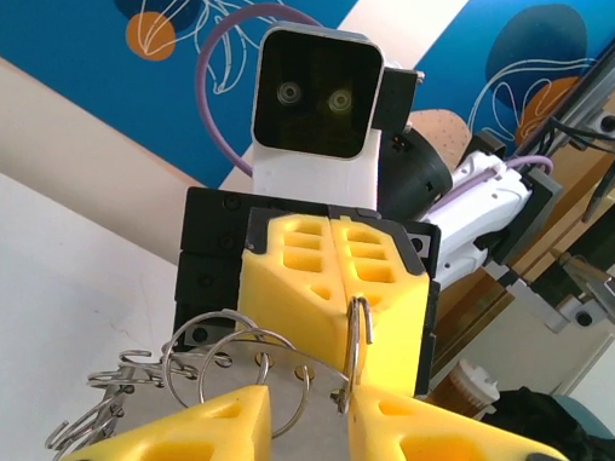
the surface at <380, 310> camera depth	11 cm
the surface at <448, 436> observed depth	7 cm
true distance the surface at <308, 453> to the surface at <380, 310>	4 cm
